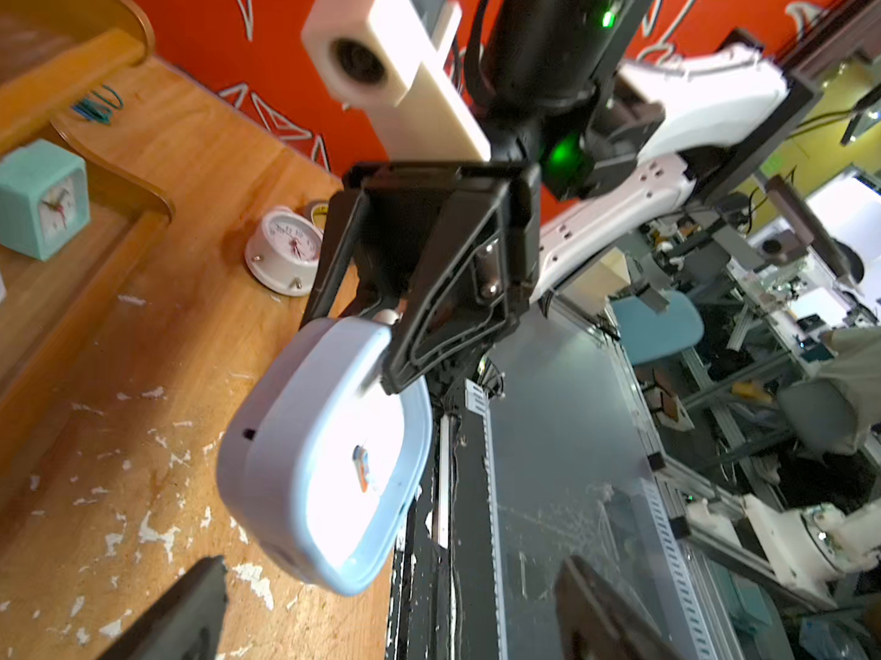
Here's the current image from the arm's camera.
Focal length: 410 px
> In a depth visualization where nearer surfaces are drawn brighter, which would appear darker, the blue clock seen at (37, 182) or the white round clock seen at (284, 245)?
the white round clock
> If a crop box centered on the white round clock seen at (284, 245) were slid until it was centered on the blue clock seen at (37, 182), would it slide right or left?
left
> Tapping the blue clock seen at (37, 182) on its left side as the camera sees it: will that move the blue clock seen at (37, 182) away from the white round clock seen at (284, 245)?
no
